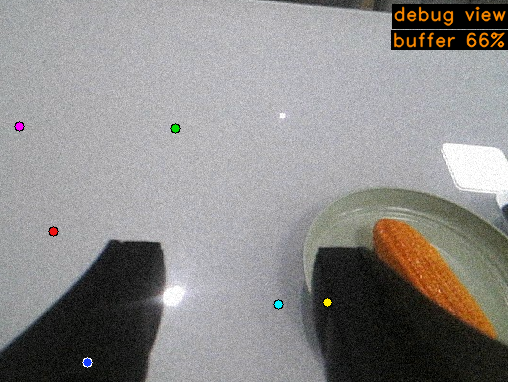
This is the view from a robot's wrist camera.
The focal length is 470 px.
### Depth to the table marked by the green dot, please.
52.5 centimeters.

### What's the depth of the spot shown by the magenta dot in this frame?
50.0 centimeters.

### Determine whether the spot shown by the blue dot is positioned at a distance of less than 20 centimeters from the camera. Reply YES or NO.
YES.

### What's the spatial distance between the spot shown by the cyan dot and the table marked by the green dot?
24.0 centimeters.

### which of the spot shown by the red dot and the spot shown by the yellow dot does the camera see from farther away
The spot shown by the red dot.

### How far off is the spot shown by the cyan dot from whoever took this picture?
38.5 centimeters.

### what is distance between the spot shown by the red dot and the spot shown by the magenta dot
15.9 centimeters.

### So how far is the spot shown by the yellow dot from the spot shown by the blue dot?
4.8 centimeters.

